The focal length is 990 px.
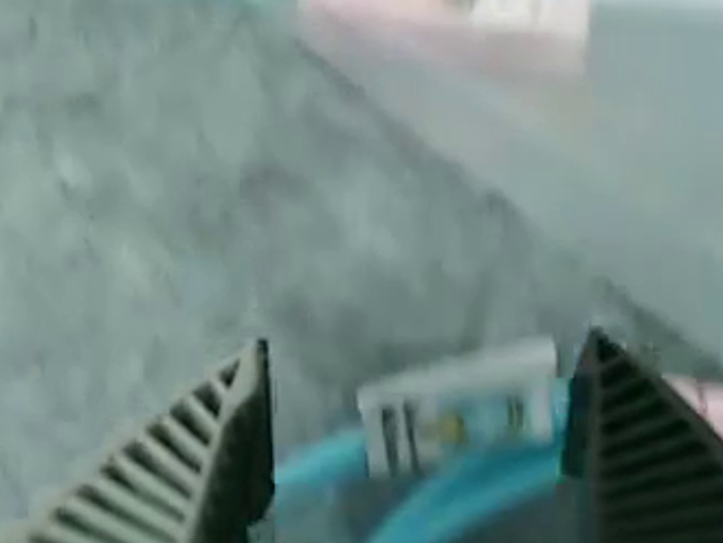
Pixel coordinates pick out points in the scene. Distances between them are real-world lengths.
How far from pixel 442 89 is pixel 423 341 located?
5.7 centimetres

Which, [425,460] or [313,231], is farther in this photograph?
[313,231]

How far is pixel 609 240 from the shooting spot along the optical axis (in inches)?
7.38

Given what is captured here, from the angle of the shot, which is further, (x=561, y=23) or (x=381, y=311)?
(x=561, y=23)

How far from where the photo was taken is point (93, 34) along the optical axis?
23.1 centimetres

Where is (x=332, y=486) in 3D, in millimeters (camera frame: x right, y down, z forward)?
(-5, 37, 175)

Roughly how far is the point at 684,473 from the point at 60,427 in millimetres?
125

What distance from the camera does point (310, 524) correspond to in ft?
0.569

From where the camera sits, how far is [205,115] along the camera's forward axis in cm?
21.6

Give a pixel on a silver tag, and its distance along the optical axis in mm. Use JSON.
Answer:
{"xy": [460, 412], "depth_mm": 160}

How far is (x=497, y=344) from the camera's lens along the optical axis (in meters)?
0.182

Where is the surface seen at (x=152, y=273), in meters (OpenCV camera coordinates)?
(-0.042, 0.000, 0.200)

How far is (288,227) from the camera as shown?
19.9 cm

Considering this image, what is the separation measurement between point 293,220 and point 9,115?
0.243ft

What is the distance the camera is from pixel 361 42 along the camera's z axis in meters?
0.215

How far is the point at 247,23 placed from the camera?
0.226 m

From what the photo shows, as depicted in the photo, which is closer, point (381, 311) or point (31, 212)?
point (381, 311)

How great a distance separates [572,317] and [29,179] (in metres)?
0.118
